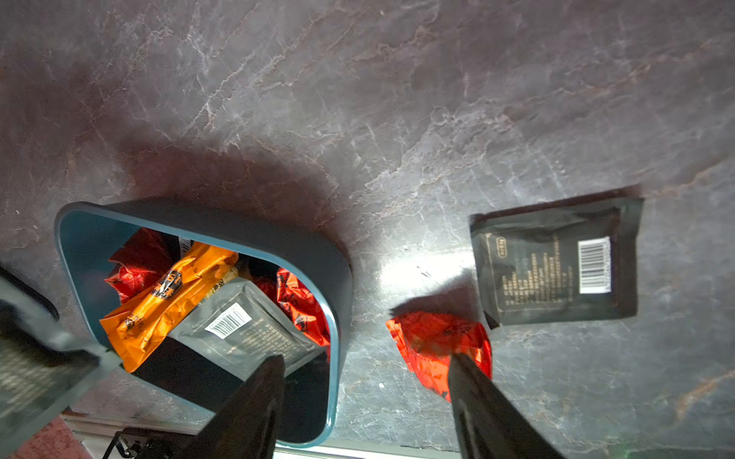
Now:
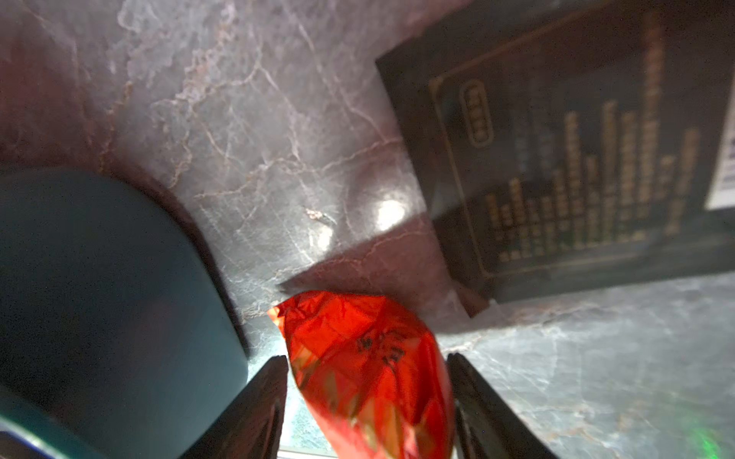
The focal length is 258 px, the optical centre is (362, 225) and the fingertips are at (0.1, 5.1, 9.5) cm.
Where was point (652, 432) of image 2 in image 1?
[579, 415]
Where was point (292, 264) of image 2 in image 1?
[399, 293]
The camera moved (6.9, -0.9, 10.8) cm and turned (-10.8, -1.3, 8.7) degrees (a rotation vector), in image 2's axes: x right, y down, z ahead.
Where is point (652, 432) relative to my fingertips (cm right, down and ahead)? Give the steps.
Same point in image 1: (579, 415)
Lens distortion: small
With the camera's turn undone = (579, 415) rotated by (10.8, 1.3, -8.7) degrees = (588, 320)
Parallax in y = 320 − 432 = -112 px
Pixels from centre = 320 − 225 = 95 px
Depth = (focal length × move down − pixels from centre × move ahead) / parallax = (258 × (-0.9) − 95 × 10.8) / (-112) = (-232.2 − 1026) / (-112) = -1258.2 / (-112) = 11.2 cm
Right of the camera ≈ 12.6 cm
Down from the camera ≈ 8.4 cm
From the fingertips = (right, down, depth) − fingertips = (12.6, 8.4, 11.2) − (0.1, 5.1, 9.5) = (12.5, 3.3, 1.7) cm
Would closing now pinch that exact spot? no
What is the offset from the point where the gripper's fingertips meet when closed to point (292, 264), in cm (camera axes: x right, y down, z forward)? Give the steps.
Same point in image 1: (399, 293)
Lens distortion: small
With the camera's turn undone = (399, 293) rotated by (10.8, 1.3, -8.7) degrees = (410, 237)
Parallax in x = 410 − 292 = 118 px
Pixels from centre = 410 − 362 = 48 px
Depth = (focal length × move right − pixels from centre × move ahead) / parallax = (258 × 6.9 − 48 × 10.8) / 118 = (1780.2 − 518.4) / 118 = 1261.8 / 118 = 10.7 cm
Right of the camera = (x − centre x) × depth / focal length = (292 − 362) × 10.7 / 258 = -2.9 cm
Down from the camera = (y − centre y) × depth / focal length = (264 − 225) × 10.7 / 258 = 1.6 cm
From the fingertips = (right, down, depth) − fingertips = (-2.9, 1.6, 10.7) − (0.1, 5.1, 9.5) = (-3.0, -3.5, 1.2) cm
Would closing now pinch that exact spot? no
